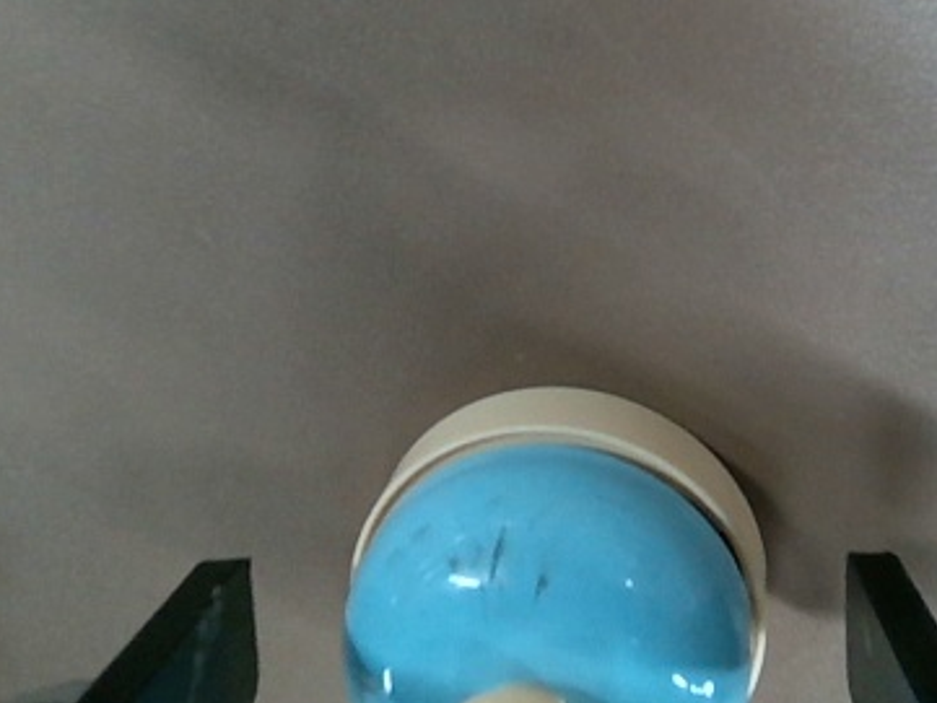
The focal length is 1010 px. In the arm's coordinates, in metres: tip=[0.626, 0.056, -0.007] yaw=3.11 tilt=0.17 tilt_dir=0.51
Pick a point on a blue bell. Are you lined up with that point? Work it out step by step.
Blue bell: at (556, 621)
Where the gripper would land: (549, 574)
Offset right in the image ≈ 0.009 m
Offset up in the image ≈ 0.015 m (measured in the arm's xy plane; from this camera angle, the point appears below the landing spot)
Image right, in the arm's axes = (cos(yaw), sin(yaw)) = (cos(3.11), sin(3.11)) = (-1.000, 0.032)
Image up, in the arm's axes = (-sin(yaw), cos(yaw)) = (-0.032, -1.000)
Move = offset right · image right + offset up · image up = 0.009 · (-1.000, 0.032) + 0.015 · (-0.032, -1.000) = (-0.009, -0.015) m
Target = tip + move = (0.626, 0.056) + (-0.009, -0.015) = (0.617, 0.041) m
Length of the move = √((-0.009)² + (-0.015)²) = 0.017 m
Lined up (within 0.02 m)? 0.017 < 0.02, so yes
